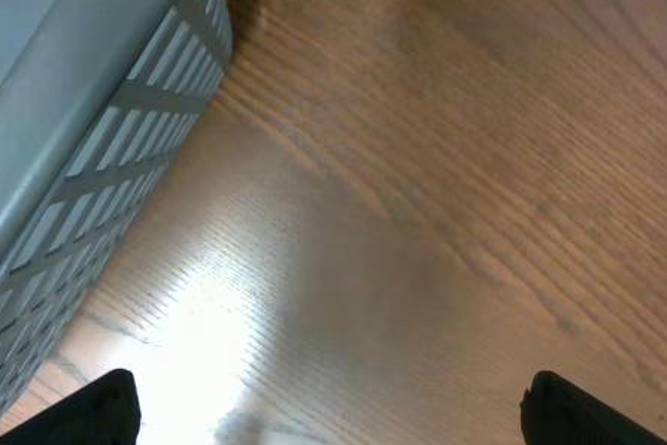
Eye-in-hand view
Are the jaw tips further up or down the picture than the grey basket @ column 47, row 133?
Down
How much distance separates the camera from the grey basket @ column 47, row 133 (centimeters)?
11.1 cm
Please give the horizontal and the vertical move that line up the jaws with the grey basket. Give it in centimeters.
Left 6.4 cm and up 4.3 cm
